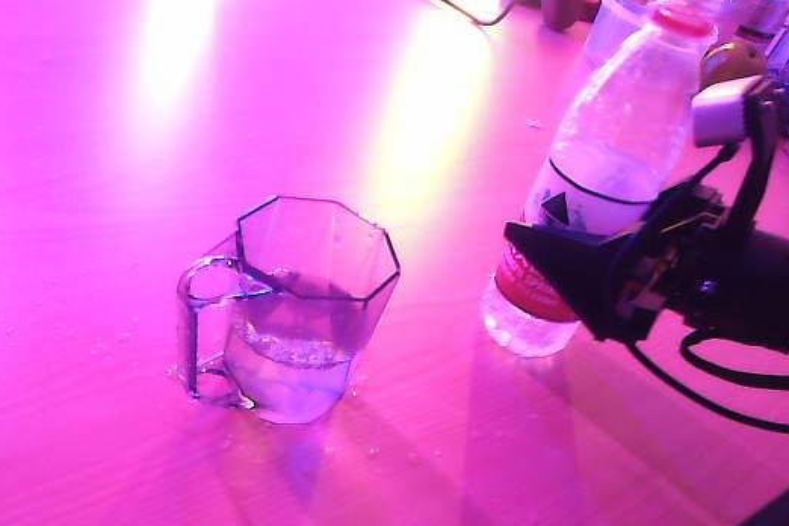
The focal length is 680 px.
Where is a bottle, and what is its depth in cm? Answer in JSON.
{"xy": [623, 132], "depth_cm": 37.1}
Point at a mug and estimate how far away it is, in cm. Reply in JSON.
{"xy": [283, 303], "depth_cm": 30.8}
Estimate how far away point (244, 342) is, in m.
0.339
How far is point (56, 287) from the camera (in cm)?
41.6
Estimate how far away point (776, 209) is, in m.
0.753
